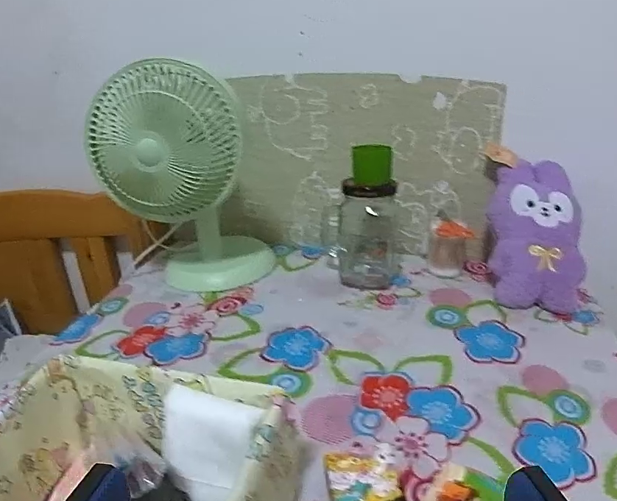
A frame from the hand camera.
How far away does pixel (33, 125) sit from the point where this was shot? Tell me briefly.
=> Roughly 81.2 cm from the viewpoint.
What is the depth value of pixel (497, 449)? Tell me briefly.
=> 33.1 cm from the camera.
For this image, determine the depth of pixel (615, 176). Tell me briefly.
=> Approximately 58.6 cm.
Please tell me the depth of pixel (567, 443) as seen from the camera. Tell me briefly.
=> Approximately 32.7 cm.
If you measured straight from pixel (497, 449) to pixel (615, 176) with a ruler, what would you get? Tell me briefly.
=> Looks like 50.3 cm.
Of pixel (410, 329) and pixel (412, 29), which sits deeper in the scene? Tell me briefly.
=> Pixel (412, 29), by depth.
